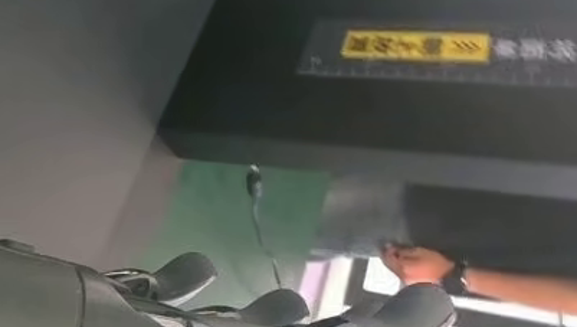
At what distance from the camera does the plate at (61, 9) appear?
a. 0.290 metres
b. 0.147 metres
a. 0.290 metres
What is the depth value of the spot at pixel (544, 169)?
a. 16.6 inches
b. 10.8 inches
b. 10.8 inches
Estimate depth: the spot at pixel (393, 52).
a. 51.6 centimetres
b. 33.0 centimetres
b. 33.0 centimetres
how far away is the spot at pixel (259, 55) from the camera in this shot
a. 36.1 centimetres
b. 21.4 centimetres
a. 36.1 centimetres
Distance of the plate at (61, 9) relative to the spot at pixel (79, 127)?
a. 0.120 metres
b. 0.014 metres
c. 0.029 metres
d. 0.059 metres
d. 0.059 metres
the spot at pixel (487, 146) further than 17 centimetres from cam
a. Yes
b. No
a. Yes
